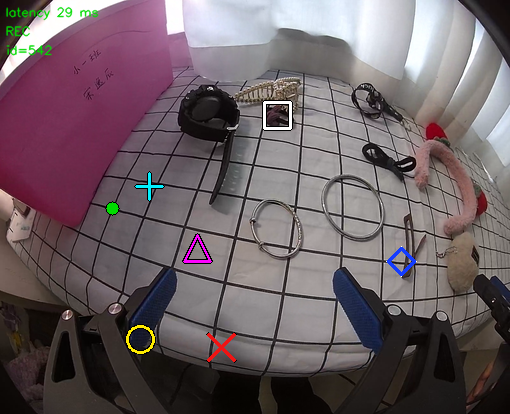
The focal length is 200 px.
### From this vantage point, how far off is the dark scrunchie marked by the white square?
Approx. 0.208 m.

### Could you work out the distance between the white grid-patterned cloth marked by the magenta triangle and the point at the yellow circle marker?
Approx. 0.103 m.

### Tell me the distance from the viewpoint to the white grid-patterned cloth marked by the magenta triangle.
Approx. 0.160 m.

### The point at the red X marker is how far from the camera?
Approx. 0.127 m.

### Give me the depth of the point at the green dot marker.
Approx. 0.174 m.

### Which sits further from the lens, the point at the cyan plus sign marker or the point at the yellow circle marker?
The point at the cyan plus sign marker.

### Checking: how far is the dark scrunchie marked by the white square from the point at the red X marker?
Approx. 0.240 m.

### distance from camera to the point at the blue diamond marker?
Approx. 0.154 m.

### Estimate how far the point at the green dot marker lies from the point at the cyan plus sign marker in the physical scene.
Approx. 0.052 m.

